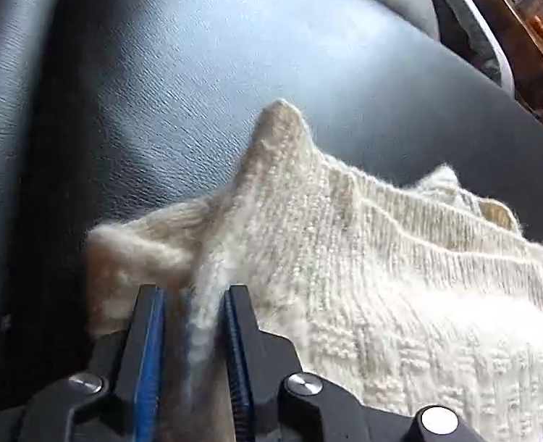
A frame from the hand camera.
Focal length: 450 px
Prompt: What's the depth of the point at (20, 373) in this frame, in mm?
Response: approximately 129 millimetres

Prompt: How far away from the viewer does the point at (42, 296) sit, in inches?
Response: approximately 5.6 inches

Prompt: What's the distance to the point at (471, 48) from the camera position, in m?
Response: approximately 0.764 metres

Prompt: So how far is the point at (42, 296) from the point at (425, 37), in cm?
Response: approximately 47.3 centimetres

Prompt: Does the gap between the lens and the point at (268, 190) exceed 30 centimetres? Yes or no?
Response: no

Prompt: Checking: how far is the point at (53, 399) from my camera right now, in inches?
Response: approximately 2.8 inches

